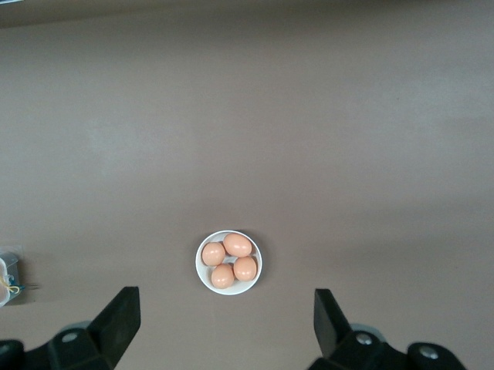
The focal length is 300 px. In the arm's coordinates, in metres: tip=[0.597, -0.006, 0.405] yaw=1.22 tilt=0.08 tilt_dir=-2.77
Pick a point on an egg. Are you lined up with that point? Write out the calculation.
Egg: at (237, 244)
Spot straight below the gripper: (252, 206)
Offset right in the image ≈ -0.026 m
Offset up in the image ≈ -0.062 m
Image right, in the arm's axes = (cos(yaw), sin(yaw)) = (cos(1.22), sin(1.22)) = (0.344, 0.939)
Image up, in the arm's axes = (-sin(yaw), cos(yaw)) = (-0.939, 0.344)
Move = offset right * image right + offset up * image up = -0.026 * (0.344, 0.939) + (-0.062) * (-0.939, 0.344) = (0.049, -0.046) m
Goal = tip + move = (0.597, -0.006) + (0.049, -0.046) = (0.646, -0.052) m
Length of the move = sqrt(0.049^2 + (-0.046)^2) = 0.067 m
Lined up (within 0.02 m)? 0.067 >= 0.02, so no
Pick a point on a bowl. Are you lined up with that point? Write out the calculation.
Bowl: at (239, 287)
Spot straight below the gripper: (252, 206)
Offset right in the image ≈ -0.024 m
Offset up in the image ≈ -0.141 m
Image right, in the arm's axes = (cos(yaw), sin(yaw)) = (cos(1.22), sin(1.22)) = (0.344, 0.939)
Image up, in the arm's axes = (-sin(yaw), cos(yaw)) = (-0.939, 0.344)
Move = offset right * image right + offset up * image up = -0.024 * (0.344, 0.939) + (-0.141) * (-0.939, 0.344) = (0.124, -0.071) m
Goal = tip + move = (0.597, -0.006) + (0.124, -0.071) = (0.721, -0.077) m
Length of the move = sqrt(0.124^2 + (-0.071)^2) = 0.143 m
Lined up (within 0.02 m)? 0.143 >= 0.02, so no
